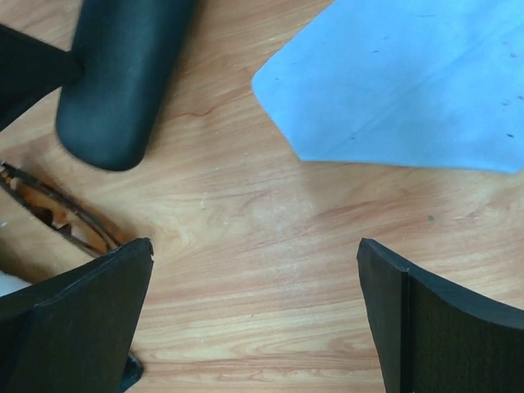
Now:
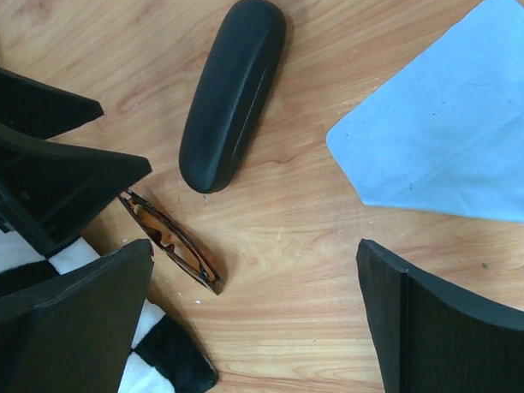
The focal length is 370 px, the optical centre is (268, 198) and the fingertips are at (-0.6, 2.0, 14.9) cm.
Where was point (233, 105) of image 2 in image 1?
[140, 42]
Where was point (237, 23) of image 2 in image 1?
out of view
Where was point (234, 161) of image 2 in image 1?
[145, 125]
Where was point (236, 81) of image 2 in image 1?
[142, 7]
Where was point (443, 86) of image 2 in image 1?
[385, 17]
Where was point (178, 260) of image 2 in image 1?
[78, 243]
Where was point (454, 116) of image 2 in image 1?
[397, 53]
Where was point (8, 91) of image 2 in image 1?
out of view
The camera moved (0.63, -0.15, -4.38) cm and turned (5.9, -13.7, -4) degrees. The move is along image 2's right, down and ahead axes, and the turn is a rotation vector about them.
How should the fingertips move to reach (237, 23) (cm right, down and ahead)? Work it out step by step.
Same point in image 1: out of view, so can't triangulate
Depth by eye: about 27.7 cm
Right of the camera: about -2.3 cm
Down from the camera: about -13.3 cm
Offset = (right, down, depth) - fingertips = (-2.3, -13.3, 27.7) - (-0.6, 2.0, 14.9) = (-1.7, -15.3, 12.8) cm
Between the fingers? no
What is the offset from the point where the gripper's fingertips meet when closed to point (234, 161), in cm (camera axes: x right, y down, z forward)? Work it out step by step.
Same point in image 1: (145, 125)
Lens distortion: small
Without the rotation = (145, 125) rotated by (-5.9, 13.7, 4) degrees = (242, 162)
Parallax in x = 242 - 234 = 8 px, too small to triangulate
Depth by eye: about 30.3 cm
Right of the camera = (x - centre x) * depth / focal length = (234 - 268) * 30.3 / 370 = -2.8 cm
Down from the camera = (y - centre y) * depth / focal length = (161 - 198) * 30.3 / 370 = -3.0 cm
Offset = (right, down, depth) - fingertips = (-2.8, -3.0, 30.3) - (-0.6, 2.0, 14.9) = (-2.2, -5.0, 15.4) cm
Between the fingers? no
